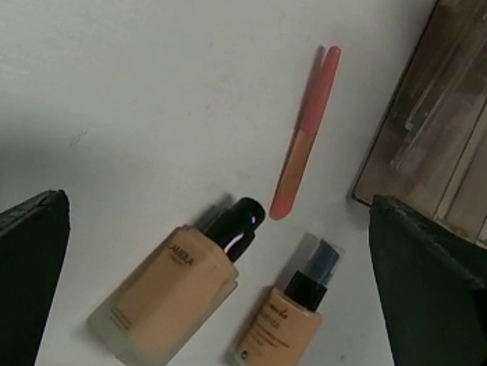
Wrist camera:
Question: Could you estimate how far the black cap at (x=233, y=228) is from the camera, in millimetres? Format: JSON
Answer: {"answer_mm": 278}

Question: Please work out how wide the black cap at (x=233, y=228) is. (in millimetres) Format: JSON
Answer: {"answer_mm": 20}

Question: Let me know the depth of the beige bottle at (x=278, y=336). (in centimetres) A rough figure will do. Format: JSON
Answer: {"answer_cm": 33}

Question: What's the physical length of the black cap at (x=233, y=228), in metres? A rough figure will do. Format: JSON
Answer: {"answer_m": 0.03}

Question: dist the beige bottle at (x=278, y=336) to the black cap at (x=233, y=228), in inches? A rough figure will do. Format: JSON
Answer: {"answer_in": 4}

